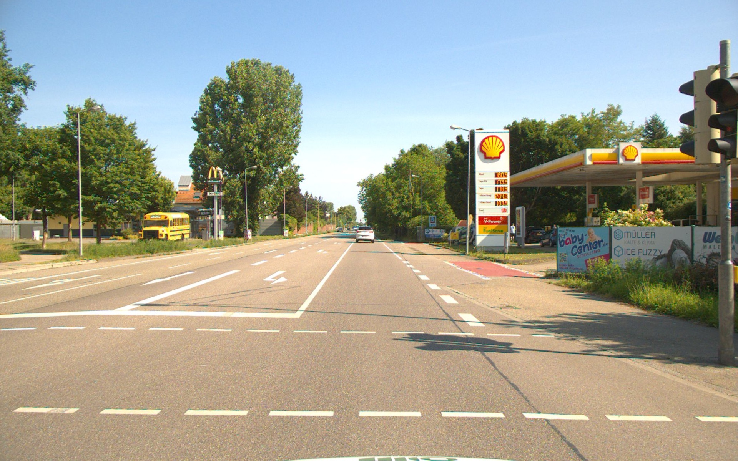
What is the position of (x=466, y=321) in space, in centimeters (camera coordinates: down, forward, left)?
(151, 1031, -152)

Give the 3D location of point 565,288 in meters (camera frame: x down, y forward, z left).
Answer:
(1.53, 16.14, -4.96)

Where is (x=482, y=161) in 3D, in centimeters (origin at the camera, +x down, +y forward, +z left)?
(-375, 3719, -645)

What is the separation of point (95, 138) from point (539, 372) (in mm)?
40485

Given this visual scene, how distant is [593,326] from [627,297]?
419 cm

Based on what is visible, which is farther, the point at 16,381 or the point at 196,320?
the point at 196,320

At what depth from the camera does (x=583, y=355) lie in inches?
300

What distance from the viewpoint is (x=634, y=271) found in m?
15.5

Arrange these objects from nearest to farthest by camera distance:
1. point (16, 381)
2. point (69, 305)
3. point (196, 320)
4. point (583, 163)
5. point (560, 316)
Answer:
point (16, 381), point (196, 320), point (560, 316), point (69, 305), point (583, 163)

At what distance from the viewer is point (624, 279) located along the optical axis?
14.4 meters

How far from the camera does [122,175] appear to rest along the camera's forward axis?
4077 cm

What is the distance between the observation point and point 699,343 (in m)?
8.59

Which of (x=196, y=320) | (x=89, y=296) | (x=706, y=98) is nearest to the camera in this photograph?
(x=706, y=98)

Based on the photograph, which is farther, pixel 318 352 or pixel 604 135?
pixel 604 135

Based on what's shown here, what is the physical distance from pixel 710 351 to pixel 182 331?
7192mm

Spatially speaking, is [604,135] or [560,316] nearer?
[560,316]

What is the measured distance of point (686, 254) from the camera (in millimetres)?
17223

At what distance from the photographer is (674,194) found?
5823 cm

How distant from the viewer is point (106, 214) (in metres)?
41.0

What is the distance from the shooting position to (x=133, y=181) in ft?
136

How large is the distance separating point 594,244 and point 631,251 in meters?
1.12

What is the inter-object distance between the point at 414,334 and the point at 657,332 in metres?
3.80

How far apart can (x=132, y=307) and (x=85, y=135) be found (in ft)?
109
